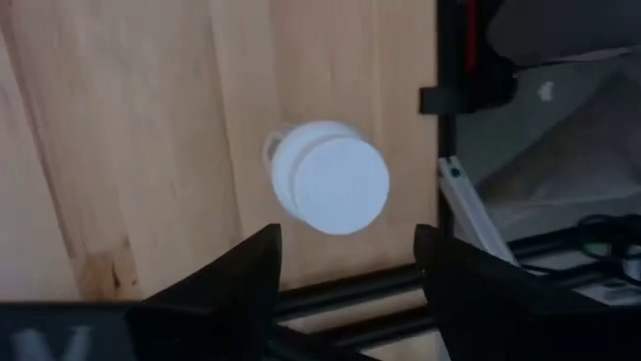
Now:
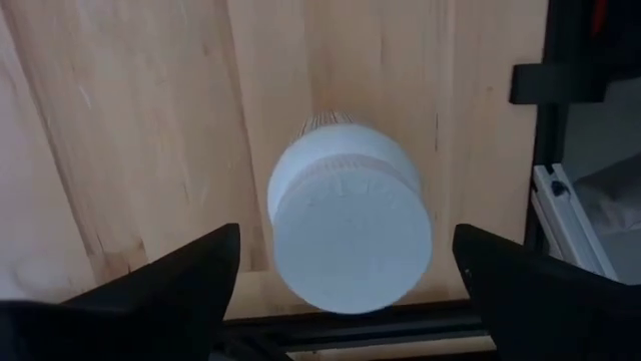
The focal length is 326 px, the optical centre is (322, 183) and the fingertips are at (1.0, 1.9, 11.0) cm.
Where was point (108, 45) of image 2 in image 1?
[106, 63]
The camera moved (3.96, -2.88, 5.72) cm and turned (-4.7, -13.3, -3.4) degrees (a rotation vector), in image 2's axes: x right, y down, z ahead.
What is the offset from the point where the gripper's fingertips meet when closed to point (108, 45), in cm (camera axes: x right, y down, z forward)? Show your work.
Same point in image 1: (106, 63)
Lens distortion: small
Without the rotation = (106, 63) rotated by (4.7, 13.3, 3.4) degrees = (204, 37)
Parallax in x = 204 − 108 = 96 px
Pixels from centre = 204 − 322 = -118 px
Depth = (focal length × move right − pixels from centre × move ahead) ÷ parallax = (326 × 3.96 − (-118) × 5.72) ÷ 96 = (1290.96 − (-674.96)) ÷ 96 = 1965.92 ÷ 96 = 20.5 cm
Right of the camera ≈ -13.7 cm
Down from the camera ≈ -8.8 cm
Offset = (right, down, depth) − fingertips = (-13.7, -8.8, 20.5) − (1.0, 1.9, 11.0) = (-14.7, -10.7, 9.5) cm
Between the fingers? no
